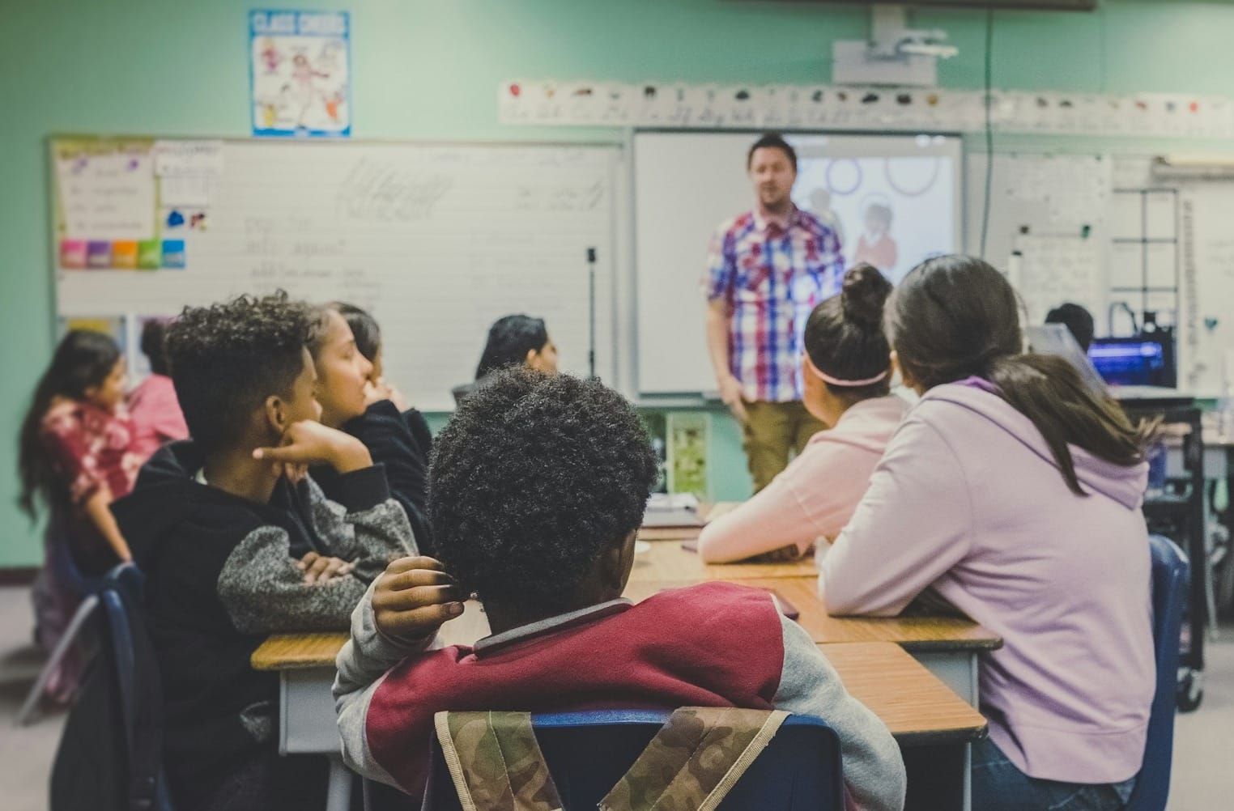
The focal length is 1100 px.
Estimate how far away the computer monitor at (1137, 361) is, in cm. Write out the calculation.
Endpoints: (1089, 356), (1175, 356)
Actual span ≈ 28.7 cm
Span in pixels = 1175 − 1089 = 86 px
Depth = focal length × actual span / span in pixels = 1100 × 28.7 / 86 = 367.1 cm
